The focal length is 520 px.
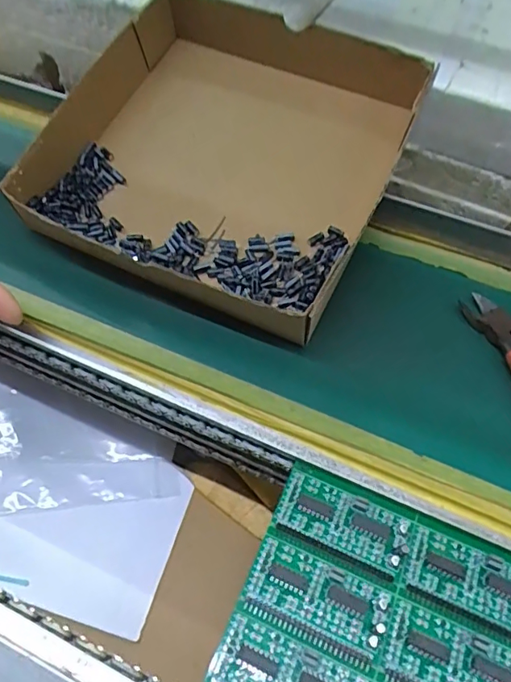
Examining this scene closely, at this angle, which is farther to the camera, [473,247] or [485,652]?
[473,247]

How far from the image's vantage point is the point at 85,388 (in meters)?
0.336

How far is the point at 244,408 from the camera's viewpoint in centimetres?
29.7

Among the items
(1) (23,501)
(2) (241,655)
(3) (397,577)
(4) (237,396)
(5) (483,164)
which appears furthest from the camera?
(5) (483,164)

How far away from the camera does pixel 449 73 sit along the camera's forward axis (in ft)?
1.379

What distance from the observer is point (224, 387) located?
0.299 metres

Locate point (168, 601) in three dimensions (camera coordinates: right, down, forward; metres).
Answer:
(-0.056, 0.169, 0.335)

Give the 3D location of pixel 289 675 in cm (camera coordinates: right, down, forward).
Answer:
(1.5, 15.1, 23.4)

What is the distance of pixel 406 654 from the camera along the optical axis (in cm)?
24.1

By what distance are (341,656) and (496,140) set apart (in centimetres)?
39.3

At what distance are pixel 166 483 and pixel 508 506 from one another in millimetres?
227

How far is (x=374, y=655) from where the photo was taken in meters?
0.239

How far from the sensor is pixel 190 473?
15.06 inches

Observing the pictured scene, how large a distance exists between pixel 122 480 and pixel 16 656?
161mm

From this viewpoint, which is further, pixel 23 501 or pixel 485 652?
pixel 23 501

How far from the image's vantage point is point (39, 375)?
35.3 centimetres

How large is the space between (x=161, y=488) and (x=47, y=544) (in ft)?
0.275

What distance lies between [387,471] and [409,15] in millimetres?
419

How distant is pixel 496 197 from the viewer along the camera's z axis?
18.23 inches

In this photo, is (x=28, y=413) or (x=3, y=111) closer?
(x=28, y=413)

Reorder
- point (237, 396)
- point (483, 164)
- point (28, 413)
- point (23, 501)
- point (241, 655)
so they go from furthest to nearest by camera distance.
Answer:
point (483, 164), point (28, 413), point (23, 501), point (237, 396), point (241, 655)

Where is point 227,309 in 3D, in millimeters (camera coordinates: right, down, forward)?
(-17, -19, 315)

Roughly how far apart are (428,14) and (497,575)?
18.59 inches
